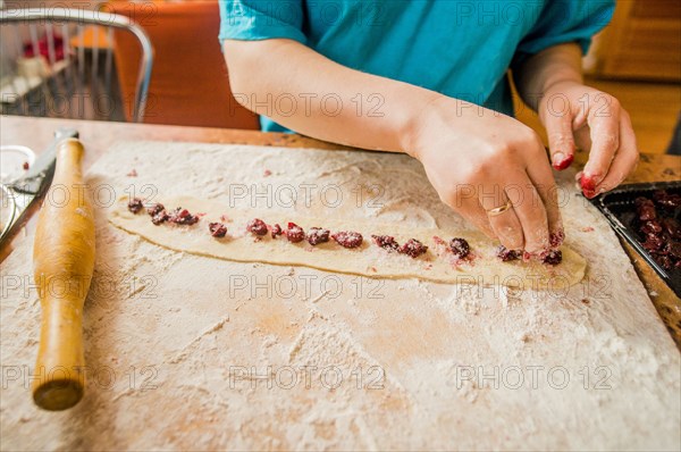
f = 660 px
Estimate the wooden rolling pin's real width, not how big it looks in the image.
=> 4.0 cm
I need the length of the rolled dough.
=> 42.1 cm
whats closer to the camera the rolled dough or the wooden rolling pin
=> the wooden rolling pin
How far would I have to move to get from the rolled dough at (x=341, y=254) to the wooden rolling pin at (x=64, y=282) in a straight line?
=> 22.8 cm
